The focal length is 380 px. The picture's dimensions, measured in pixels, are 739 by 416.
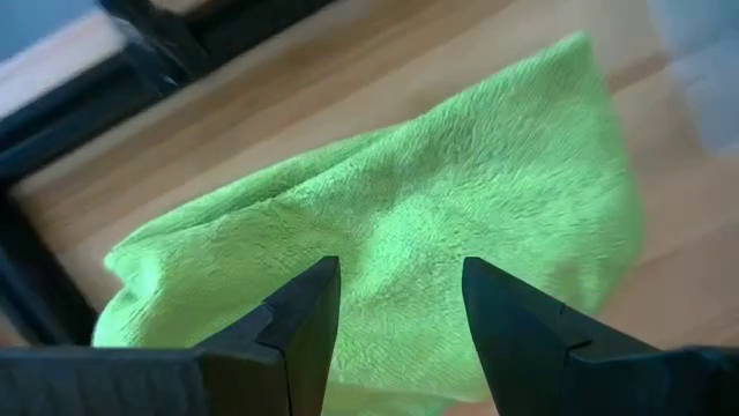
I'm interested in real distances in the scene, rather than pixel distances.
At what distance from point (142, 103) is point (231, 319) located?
103mm

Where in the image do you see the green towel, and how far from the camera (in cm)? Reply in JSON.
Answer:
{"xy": [393, 244], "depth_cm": 16.0}

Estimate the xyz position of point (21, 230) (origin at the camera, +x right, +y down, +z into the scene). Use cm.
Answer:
(-16.9, 0.9, 17.8)

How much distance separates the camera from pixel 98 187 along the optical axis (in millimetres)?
181

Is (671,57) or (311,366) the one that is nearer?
(311,366)

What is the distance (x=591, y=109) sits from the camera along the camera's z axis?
0.151m

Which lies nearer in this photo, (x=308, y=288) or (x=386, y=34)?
(x=308, y=288)

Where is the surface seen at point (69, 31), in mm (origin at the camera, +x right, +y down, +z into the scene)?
(-126, -75, 154)

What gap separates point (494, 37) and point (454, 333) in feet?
0.436

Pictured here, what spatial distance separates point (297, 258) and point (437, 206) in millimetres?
64

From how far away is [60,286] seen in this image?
0.184 meters

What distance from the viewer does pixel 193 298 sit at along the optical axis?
14.5cm

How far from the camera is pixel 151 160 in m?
0.178

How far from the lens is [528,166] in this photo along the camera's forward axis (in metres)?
0.153

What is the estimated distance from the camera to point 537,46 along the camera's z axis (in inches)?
6.76

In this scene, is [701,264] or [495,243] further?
[701,264]

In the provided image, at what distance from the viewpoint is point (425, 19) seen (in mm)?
168

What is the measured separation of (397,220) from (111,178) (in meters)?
0.140
